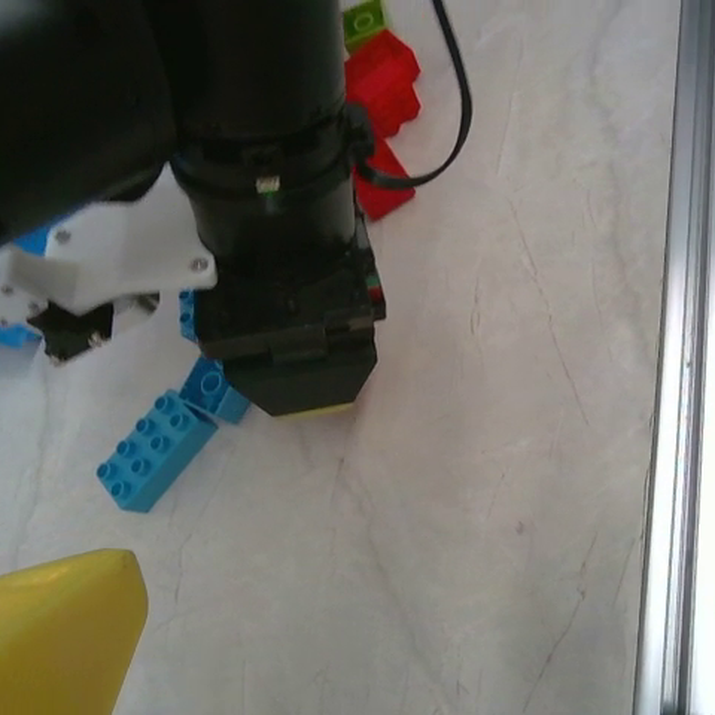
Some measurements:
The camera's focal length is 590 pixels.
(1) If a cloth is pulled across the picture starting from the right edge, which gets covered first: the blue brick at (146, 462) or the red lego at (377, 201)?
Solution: the red lego
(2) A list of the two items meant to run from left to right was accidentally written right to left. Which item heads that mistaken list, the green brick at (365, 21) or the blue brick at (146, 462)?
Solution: the green brick
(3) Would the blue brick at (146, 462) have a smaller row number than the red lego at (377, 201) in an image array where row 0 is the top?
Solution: no
